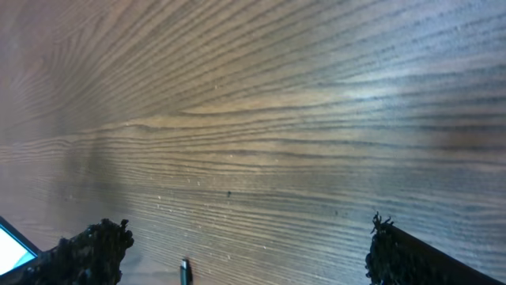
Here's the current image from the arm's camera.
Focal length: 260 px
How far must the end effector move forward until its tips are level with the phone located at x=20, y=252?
9.1 cm or so.

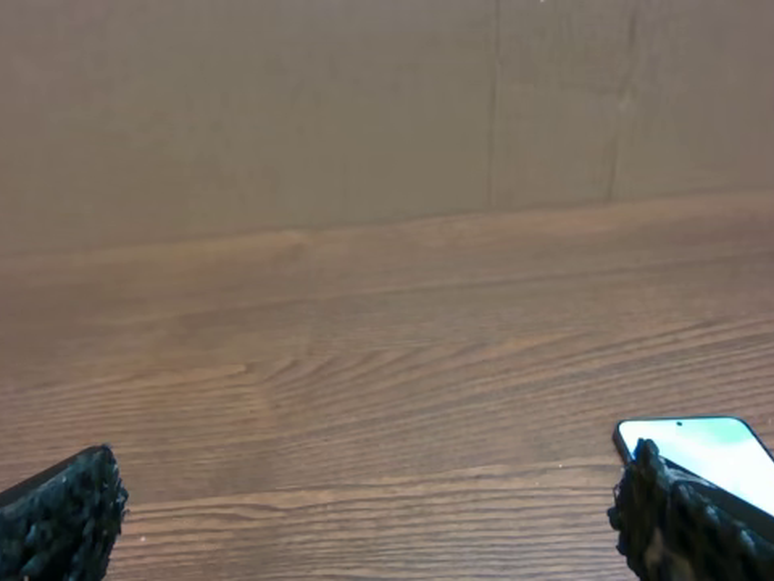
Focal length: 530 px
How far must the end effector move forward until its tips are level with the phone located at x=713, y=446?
15.1 cm or so.

